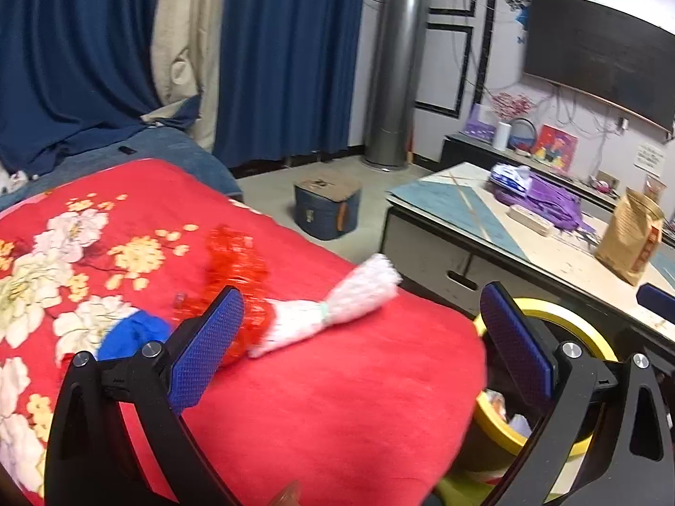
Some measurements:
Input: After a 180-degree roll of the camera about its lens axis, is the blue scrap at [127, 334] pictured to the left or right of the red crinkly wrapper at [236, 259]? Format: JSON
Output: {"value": "right"}
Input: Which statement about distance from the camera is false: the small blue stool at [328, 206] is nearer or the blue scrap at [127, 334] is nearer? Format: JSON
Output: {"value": "the small blue stool is nearer"}
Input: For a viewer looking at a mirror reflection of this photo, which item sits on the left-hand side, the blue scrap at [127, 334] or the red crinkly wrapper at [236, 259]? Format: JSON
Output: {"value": "the red crinkly wrapper"}
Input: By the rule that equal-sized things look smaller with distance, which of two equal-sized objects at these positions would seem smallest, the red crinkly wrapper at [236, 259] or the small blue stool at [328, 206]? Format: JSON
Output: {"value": "the small blue stool"}
